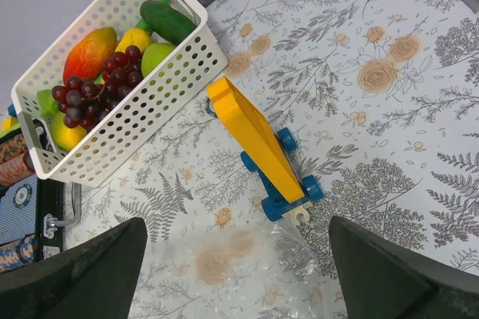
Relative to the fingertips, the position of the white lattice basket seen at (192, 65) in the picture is higher.
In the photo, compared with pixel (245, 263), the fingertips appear higher.
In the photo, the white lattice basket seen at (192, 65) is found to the left of the gripper.
